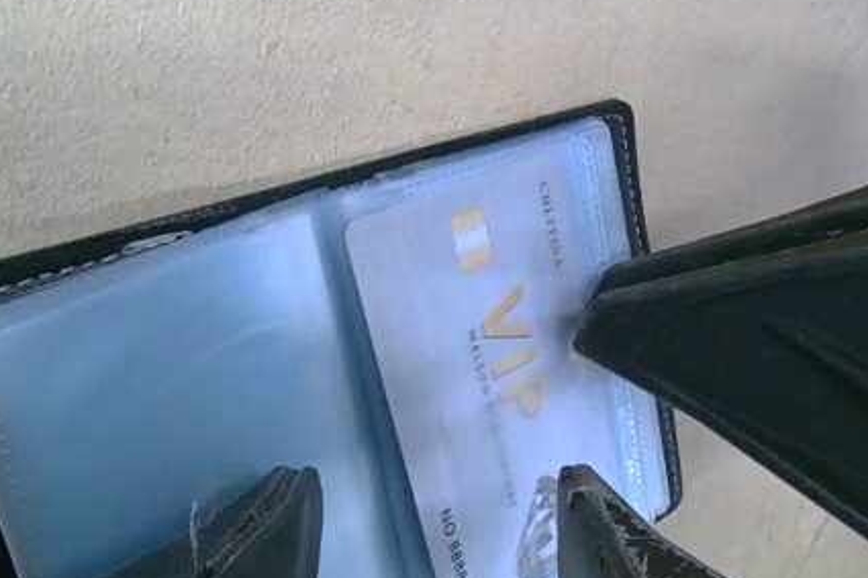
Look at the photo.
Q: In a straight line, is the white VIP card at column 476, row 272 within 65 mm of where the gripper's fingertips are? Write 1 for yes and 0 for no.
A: 1
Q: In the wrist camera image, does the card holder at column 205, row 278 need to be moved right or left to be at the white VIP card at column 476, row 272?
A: right
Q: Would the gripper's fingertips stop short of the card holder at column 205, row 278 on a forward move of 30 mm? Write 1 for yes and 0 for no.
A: 0
